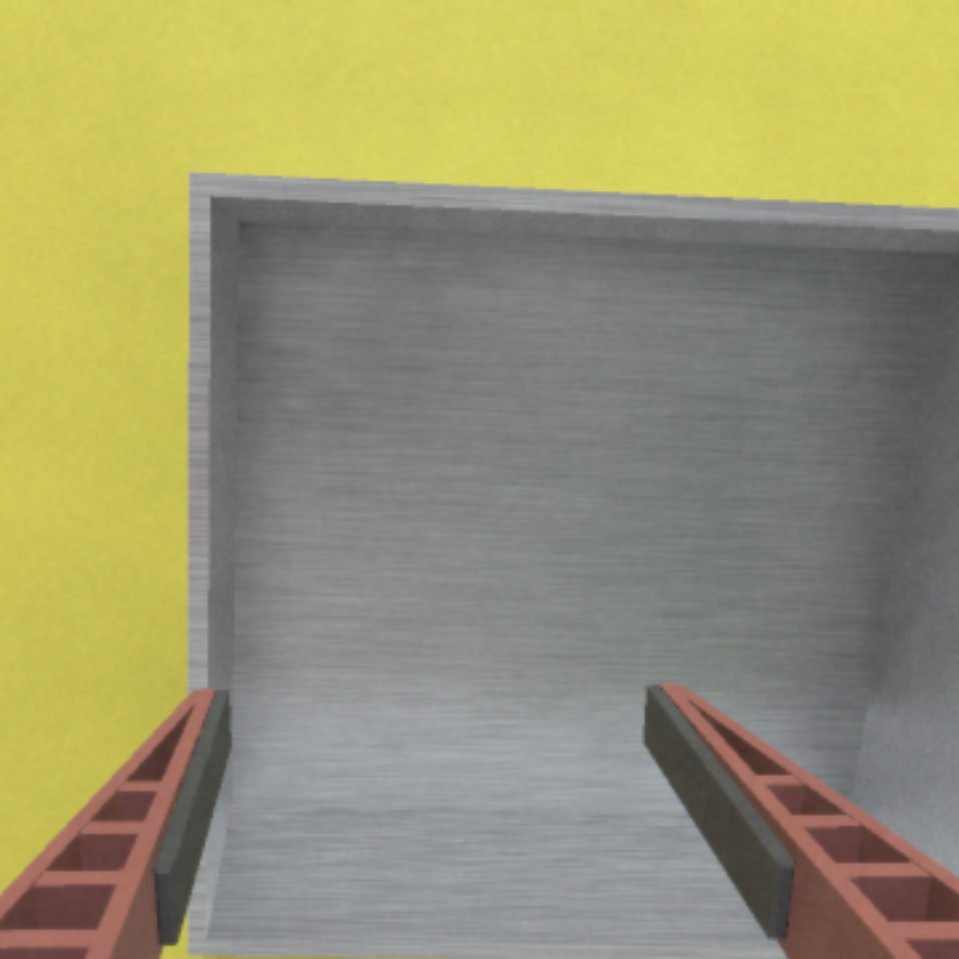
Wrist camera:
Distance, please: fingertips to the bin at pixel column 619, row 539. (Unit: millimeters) I'd put it at 113 mm.
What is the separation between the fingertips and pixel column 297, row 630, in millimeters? The gap is 104 mm.
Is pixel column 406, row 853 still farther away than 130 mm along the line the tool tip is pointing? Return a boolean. False
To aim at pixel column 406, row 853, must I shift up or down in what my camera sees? Down from the camera's view.
